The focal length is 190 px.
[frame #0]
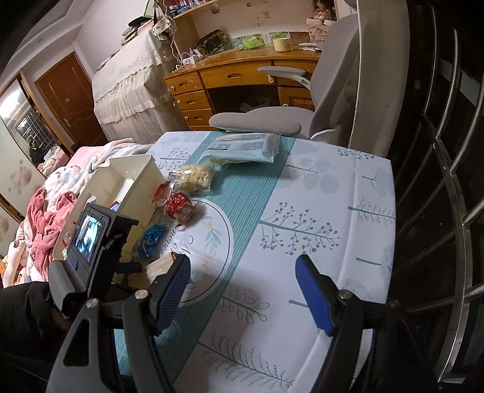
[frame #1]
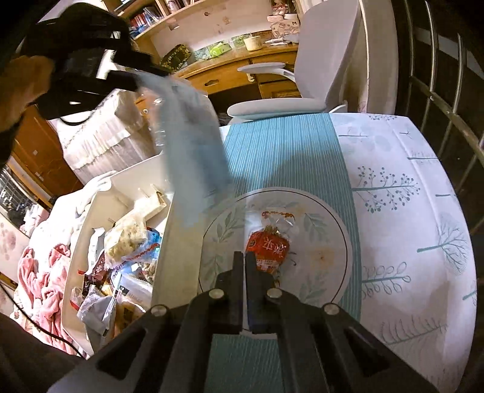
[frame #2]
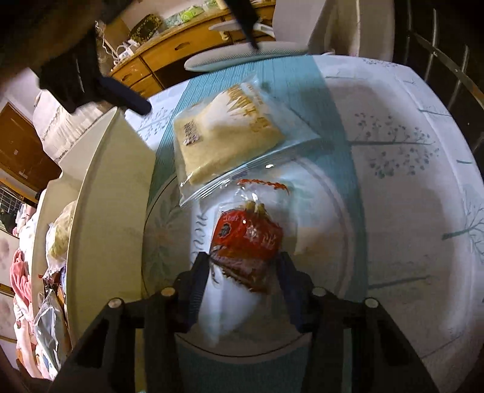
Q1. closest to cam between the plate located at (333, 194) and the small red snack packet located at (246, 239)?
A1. The small red snack packet is nearer the lens.

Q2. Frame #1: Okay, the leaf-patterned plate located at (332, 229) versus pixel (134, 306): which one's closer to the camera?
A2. Pixel (134, 306) is closer to the camera.

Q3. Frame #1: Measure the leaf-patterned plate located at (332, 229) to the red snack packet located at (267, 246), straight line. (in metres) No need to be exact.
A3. It comes to 0.09 metres.

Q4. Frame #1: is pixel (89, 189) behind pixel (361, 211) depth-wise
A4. Yes

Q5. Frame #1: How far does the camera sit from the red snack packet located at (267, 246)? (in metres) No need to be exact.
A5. 0.19 metres.

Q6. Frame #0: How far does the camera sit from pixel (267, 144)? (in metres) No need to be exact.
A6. About 0.33 metres from the camera.

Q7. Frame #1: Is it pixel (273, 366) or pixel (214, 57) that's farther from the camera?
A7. I think pixel (214, 57).

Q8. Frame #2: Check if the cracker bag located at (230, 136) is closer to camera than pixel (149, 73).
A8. Yes

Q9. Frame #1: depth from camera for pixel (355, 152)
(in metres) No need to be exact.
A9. Close to 0.27 metres.

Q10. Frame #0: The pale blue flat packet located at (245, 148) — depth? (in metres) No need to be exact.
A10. About 0.33 metres.

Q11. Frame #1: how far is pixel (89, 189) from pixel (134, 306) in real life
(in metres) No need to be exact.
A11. I get 0.97 metres.

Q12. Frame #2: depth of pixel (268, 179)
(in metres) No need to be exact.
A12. Estimated at 0.16 metres.

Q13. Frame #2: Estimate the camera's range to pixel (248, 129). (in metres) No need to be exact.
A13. I'd estimate 0.16 metres.

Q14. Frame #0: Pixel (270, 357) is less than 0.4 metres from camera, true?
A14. Yes

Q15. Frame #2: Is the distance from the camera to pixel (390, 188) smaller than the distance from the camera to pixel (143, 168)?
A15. Yes

